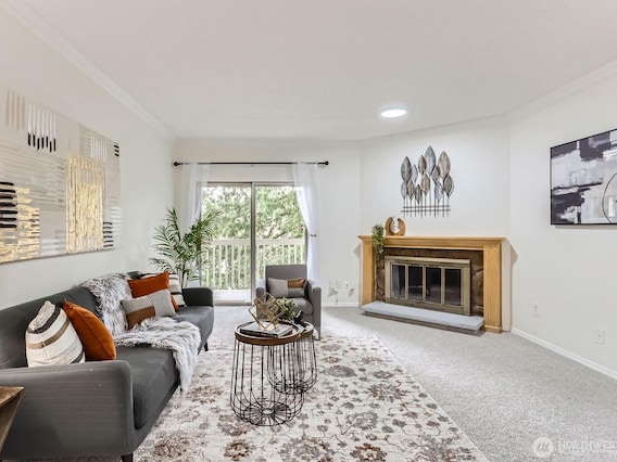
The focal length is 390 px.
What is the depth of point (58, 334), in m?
1.889
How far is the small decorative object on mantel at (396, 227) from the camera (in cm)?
532.0
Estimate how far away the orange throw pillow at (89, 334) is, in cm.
208.8
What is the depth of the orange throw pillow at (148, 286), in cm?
331.4
